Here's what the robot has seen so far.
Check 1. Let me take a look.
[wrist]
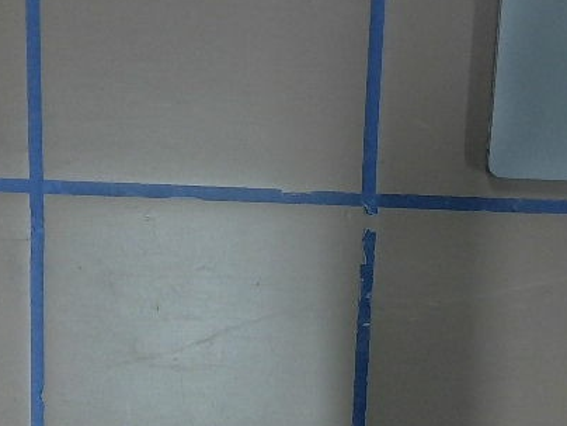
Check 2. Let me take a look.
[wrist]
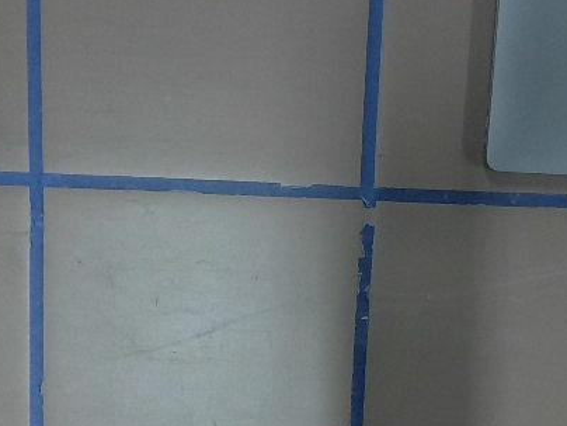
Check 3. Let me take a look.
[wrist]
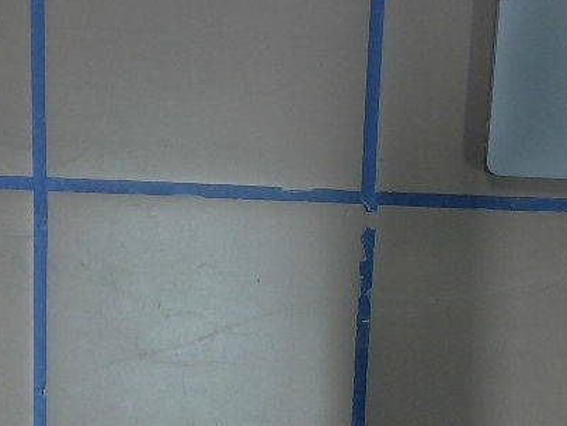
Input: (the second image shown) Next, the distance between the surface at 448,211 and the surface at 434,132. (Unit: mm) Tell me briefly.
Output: Just about 57 millimetres.
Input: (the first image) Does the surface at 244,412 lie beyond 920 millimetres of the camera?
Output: no
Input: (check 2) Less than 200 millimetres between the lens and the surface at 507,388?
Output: no
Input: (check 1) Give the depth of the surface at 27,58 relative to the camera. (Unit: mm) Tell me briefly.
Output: 468 millimetres, roughly.
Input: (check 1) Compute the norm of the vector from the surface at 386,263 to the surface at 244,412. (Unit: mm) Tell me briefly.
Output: About 154 millimetres apart.
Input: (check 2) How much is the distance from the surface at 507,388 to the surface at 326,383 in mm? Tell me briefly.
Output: Close to 135 millimetres.
